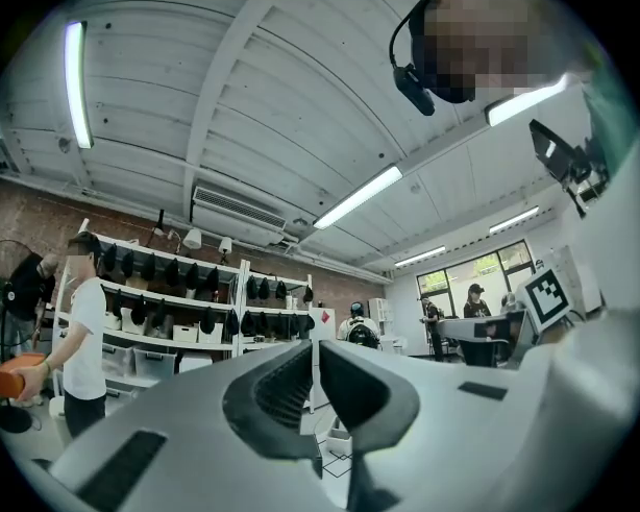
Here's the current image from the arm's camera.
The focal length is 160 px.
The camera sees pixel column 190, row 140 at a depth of 1.0 m.
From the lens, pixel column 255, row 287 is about 1.7 m away.
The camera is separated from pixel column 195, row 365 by 1.1 m.
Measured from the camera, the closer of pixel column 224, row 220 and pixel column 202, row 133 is pixel column 202, row 133.
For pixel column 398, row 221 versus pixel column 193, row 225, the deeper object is pixel column 398, row 221.
